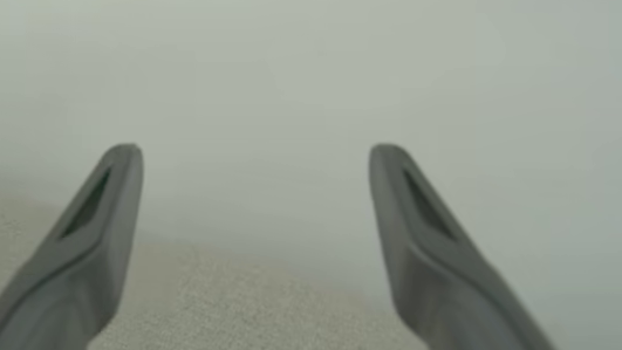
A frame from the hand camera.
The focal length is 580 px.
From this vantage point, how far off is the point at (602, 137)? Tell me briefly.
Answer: Looking through the camera, the point at (602, 137) is about 19.2 in away.
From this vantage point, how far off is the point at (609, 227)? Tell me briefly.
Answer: Looking through the camera, the point at (609, 227) is about 20.1 in away.
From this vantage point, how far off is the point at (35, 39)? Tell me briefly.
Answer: Looking through the camera, the point at (35, 39) is about 24.4 in away.
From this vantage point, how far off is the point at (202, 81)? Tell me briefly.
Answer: Looking through the camera, the point at (202, 81) is about 22.7 in away.
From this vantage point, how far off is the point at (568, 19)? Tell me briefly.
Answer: Looking through the camera, the point at (568, 19) is about 18.3 in away.
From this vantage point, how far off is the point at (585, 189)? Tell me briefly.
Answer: Looking through the camera, the point at (585, 189) is about 19.9 in away.
